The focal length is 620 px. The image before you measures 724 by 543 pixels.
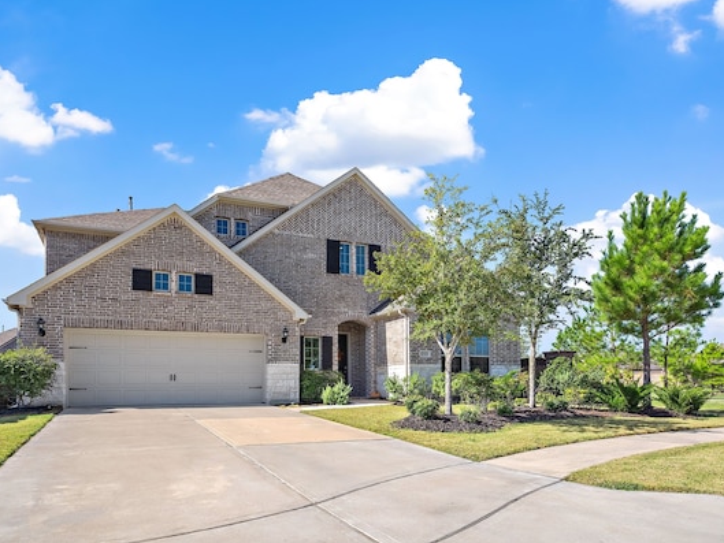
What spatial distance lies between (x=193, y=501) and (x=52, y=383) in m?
11.7

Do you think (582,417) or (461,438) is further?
(582,417)

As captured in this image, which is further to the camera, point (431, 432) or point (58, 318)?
point (58, 318)

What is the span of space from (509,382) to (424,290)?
17.7 ft

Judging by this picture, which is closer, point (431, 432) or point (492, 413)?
point (431, 432)

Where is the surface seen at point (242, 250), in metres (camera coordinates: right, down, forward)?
(-4.25, -0.73, 21.94)

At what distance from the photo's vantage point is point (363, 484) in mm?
7586

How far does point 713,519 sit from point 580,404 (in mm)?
12812

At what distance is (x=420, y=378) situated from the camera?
21.5 m

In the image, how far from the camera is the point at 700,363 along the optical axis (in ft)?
98.8

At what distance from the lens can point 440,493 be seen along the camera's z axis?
7212 mm

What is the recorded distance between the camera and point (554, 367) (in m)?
19.2

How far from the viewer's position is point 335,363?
2226cm

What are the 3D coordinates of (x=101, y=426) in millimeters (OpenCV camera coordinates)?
(-5483, 3261, 12976)

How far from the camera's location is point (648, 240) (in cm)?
1919

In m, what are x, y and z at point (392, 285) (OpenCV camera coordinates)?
(0.70, 0.32, 14.39)

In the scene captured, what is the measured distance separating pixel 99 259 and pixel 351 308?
9370mm

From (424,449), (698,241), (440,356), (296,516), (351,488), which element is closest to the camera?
(296,516)

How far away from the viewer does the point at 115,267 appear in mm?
17617

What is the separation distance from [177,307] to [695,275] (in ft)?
51.6

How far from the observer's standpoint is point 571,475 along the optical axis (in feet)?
26.9

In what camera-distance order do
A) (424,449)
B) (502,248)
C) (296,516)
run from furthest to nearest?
(502,248), (424,449), (296,516)

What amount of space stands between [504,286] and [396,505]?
29.9ft
